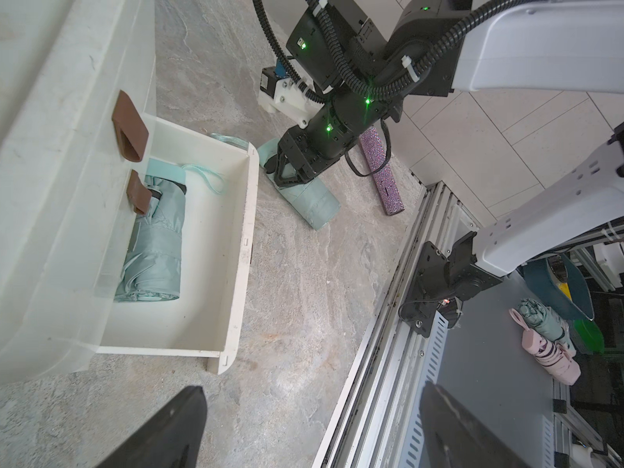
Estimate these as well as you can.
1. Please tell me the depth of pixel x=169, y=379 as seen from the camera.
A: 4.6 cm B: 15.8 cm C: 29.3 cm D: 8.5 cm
C
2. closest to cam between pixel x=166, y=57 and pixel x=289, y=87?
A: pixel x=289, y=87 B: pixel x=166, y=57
A
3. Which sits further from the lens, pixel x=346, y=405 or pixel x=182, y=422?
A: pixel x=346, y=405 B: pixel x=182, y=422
A
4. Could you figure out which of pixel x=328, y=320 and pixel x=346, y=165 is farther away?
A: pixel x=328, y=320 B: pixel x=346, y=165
B
